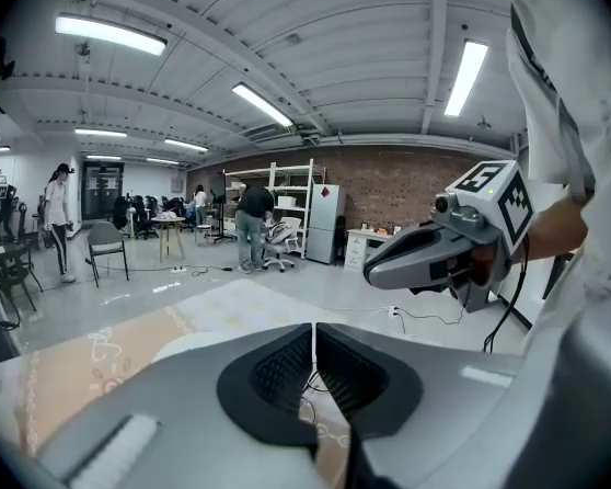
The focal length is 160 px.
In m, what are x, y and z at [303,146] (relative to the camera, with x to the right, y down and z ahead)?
(-0.052, -2.366, 3.613)

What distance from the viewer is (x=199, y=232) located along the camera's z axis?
426.6 cm

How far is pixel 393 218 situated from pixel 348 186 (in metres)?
1.156

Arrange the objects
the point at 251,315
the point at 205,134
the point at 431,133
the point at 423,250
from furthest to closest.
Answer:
the point at 205,134 > the point at 431,133 > the point at 251,315 > the point at 423,250

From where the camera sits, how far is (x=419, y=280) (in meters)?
0.130

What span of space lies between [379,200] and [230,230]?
12.485 feet

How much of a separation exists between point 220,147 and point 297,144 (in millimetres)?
2585

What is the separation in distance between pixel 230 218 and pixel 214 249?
131.1 cm

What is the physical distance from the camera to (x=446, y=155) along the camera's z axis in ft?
7.619

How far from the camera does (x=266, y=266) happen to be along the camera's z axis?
276.9cm

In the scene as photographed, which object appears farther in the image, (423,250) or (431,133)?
(431,133)

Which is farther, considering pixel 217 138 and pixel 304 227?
pixel 217 138

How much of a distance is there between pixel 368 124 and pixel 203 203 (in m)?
4.557

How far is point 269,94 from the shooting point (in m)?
2.103

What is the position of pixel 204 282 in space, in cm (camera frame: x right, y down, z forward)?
(-135.9, 50.9, 199.7)

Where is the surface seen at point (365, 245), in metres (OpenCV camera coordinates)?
(1.077, 0.011, 2.858)

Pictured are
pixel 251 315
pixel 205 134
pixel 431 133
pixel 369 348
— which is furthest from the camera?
pixel 205 134

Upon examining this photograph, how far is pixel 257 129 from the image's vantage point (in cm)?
334.0

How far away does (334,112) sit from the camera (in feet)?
8.376

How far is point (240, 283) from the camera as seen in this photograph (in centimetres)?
48.3

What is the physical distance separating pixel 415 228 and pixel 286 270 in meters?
2.644

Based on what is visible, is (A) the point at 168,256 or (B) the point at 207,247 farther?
(B) the point at 207,247

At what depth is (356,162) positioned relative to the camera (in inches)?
125.23
